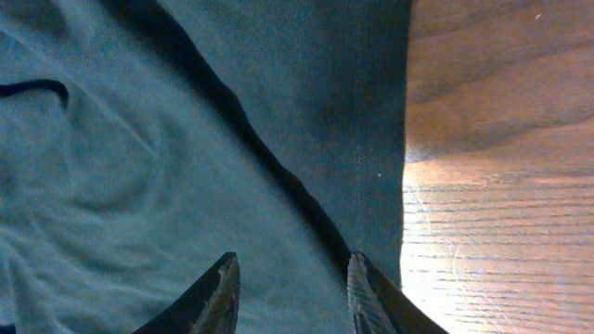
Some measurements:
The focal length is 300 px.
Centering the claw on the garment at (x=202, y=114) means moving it 4.9 centimetres left and 2.9 centimetres up.
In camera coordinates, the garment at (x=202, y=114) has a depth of 16.1 centimetres.
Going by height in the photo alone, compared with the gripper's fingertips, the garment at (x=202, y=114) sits higher.
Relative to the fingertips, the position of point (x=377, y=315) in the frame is lower.
